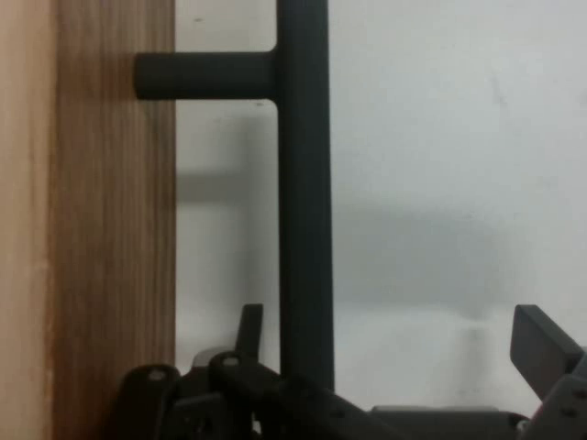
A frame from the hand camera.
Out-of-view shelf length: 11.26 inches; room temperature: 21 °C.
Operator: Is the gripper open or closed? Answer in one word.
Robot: Open
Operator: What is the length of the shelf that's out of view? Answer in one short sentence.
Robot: The shelf is 11.26 inches long.
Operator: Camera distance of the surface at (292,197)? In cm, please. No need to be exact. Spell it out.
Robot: Fourteen centimetres.
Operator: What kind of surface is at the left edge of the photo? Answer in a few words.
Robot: A brown wooden surface
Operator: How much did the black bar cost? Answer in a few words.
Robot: Can't tell from the photo
